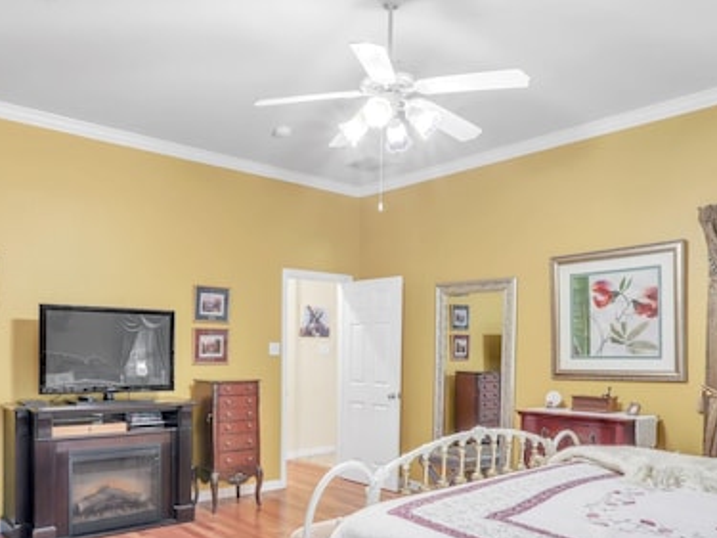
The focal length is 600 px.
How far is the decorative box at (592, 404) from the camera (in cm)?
402.7
